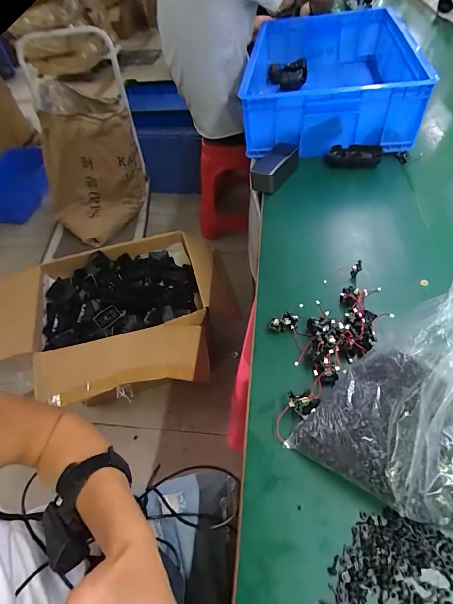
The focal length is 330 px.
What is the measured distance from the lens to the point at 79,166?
54.41 inches

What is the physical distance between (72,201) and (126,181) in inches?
12.43

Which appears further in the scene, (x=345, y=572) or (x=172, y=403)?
(x=172, y=403)

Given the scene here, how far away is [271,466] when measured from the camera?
0.371 m

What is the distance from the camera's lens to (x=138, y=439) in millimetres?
1123

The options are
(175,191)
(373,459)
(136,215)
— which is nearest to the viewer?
(373,459)

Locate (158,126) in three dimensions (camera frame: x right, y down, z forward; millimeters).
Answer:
(-378, -981, 1820)

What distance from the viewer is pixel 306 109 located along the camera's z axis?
68.2 cm

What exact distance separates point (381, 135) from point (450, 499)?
703 millimetres

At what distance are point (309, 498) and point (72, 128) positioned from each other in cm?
138.8

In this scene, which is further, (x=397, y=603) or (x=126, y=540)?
(x=397, y=603)

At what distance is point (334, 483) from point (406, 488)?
75 millimetres

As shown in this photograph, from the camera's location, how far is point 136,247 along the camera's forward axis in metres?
1.127

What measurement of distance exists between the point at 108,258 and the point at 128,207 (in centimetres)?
56.8

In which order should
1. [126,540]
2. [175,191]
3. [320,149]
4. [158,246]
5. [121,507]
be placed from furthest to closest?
[175,191] > [158,246] > [320,149] > [121,507] > [126,540]

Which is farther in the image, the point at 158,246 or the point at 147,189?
the point at 147,189

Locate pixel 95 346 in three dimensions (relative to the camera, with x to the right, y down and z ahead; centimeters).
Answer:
(-36.4, 12.3, 90.2)

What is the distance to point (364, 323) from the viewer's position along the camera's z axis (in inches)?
17.70

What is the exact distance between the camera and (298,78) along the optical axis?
1039 mm

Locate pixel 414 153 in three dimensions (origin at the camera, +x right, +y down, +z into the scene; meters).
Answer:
(0.423, -0.334, 0.732)

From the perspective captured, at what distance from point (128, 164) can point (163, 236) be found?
49.1cm

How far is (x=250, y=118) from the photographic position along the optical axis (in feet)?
2.379

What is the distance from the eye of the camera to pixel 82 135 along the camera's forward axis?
1242mm
